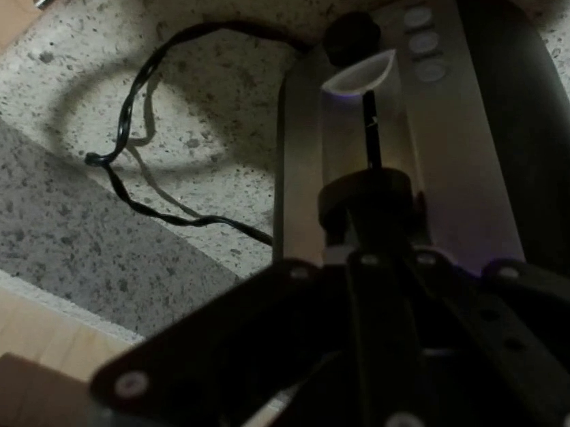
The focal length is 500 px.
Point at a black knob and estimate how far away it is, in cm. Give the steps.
Location: (350, 43)
Edge pixels: (325, 51), (377, 25)
Apparent span = sqrt((377 - 325)^2 + (51 - 25)^2) = 58 px
Actual span: about 2.8 cm
Depth = focal length * actual span / apparent span = 500 * 2.8 / 58 = 24.1 cm
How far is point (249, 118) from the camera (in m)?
0.35
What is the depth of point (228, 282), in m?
0.50
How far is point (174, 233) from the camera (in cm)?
46.1
